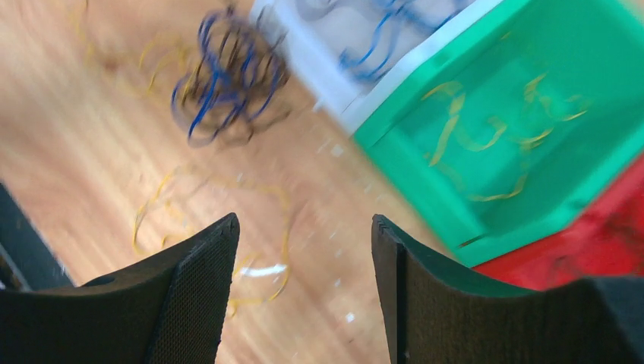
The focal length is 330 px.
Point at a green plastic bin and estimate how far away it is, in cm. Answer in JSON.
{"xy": [535, 76], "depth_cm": 27.5}
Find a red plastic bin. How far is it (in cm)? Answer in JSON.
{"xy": [595, 248], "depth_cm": 24.3}
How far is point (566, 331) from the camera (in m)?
0.038
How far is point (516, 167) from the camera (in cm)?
26.1
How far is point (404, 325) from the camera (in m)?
0.093
